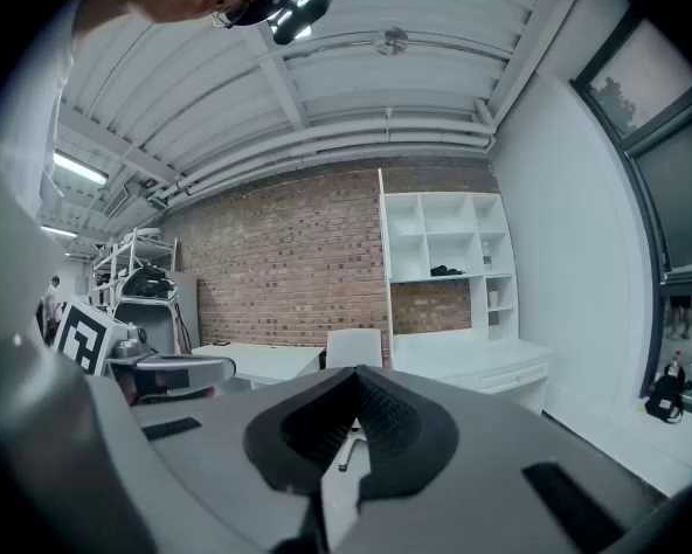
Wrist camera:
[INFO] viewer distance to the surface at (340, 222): 158 centimeters.
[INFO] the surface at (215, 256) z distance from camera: 178 centimeters.
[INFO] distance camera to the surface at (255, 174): 162 centimeters.
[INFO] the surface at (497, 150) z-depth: 123 centimeters.
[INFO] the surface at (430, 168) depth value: 151 centimeters.
